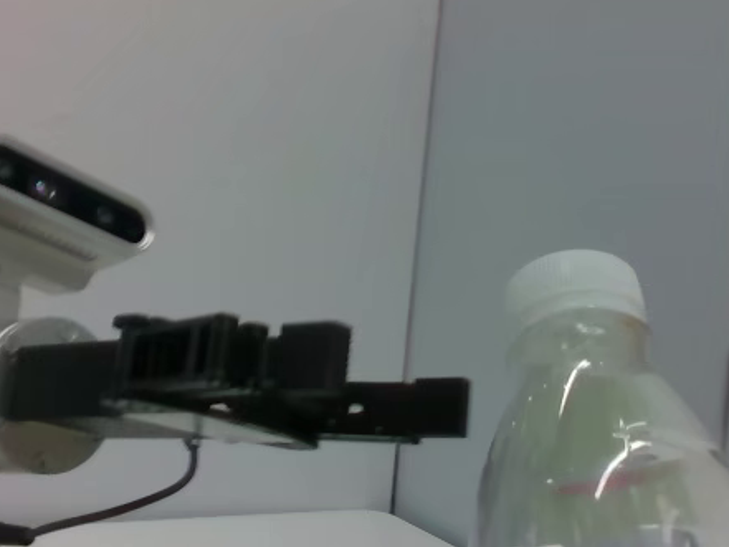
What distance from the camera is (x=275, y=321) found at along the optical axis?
0.902m

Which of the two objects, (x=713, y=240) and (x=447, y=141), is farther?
(x=447, y=141)

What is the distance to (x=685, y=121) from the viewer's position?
669mm

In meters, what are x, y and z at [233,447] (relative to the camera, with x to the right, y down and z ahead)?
(-0.116, 0.155, 0.893)

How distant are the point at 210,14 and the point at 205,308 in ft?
0.816

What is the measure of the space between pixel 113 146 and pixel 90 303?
12.9cm

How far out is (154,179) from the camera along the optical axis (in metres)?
0.844

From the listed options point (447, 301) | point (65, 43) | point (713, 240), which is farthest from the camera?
point (447, 301)

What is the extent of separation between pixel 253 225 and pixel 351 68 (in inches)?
6.79

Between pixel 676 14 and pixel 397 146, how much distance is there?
0.327m

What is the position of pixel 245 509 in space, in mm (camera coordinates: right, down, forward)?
(-107, 214, 903)

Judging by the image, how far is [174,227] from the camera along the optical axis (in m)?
0.855

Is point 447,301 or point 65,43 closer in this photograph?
point 65,43

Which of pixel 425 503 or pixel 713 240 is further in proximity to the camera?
pixel 425 503

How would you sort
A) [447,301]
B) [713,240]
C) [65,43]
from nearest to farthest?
[713,240] → [65,43] → [447,301]

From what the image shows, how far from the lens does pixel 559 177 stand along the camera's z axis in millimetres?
783

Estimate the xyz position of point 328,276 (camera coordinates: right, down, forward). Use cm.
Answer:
(-3.4, 0.3, 92.5)

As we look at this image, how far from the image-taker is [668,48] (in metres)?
0.689

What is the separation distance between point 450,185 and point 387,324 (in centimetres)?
14.6

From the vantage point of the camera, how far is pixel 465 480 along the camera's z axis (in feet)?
2.828

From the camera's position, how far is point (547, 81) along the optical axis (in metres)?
0.808

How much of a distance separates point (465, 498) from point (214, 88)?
1.354 ft

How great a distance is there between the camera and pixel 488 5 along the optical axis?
894 millimetres
